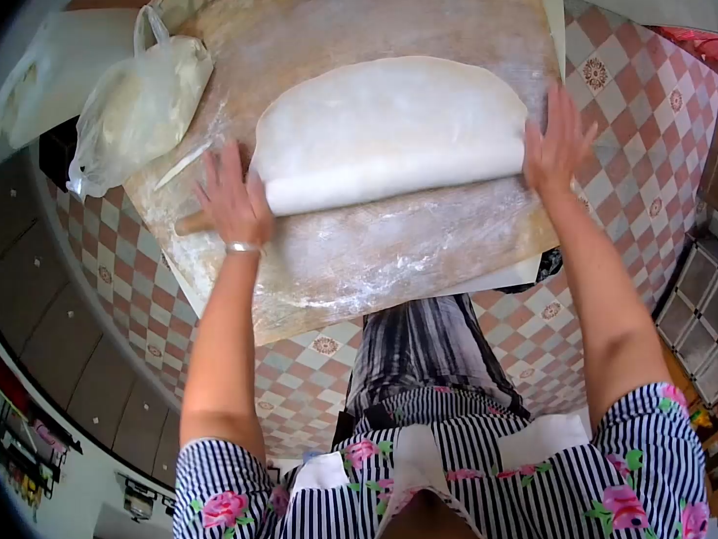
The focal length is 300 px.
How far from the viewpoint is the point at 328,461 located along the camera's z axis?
0.782ft

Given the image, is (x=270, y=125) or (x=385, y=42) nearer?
(x=385, y=42)

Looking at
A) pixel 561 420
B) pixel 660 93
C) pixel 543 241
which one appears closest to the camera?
pixel 561 420

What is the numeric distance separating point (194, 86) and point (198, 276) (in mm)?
348

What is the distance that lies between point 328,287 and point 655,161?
157.3cm

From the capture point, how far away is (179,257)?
498mm

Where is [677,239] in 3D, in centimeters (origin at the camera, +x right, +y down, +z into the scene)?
(201.8, -17.4, 108.1)

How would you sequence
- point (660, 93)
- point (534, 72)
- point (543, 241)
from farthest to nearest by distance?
1. point (660, 93)
2. point (543, 241)
3. point (534, 72)

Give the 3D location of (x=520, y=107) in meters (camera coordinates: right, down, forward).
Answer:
(0.216, -0.226, 0.326)

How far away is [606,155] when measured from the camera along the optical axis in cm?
85.3

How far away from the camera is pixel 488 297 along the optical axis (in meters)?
1.316

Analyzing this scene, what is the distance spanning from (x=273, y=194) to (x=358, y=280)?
0.207 meters

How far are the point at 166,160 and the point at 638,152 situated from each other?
1646mm

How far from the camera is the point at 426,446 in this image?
0.834ft

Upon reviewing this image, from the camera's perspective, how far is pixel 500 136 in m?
0.343

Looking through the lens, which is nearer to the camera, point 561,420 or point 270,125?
point 561,420

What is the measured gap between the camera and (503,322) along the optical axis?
4.572 feet

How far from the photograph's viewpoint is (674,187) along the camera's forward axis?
2.858ft

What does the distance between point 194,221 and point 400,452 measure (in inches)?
16.07

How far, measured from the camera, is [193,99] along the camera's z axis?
0.320 m

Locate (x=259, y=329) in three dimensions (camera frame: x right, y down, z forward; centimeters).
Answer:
(-21.1, 12.4, 59.7)

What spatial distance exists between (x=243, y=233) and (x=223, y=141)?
13.9 centimetres

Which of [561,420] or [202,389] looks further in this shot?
[202,389]
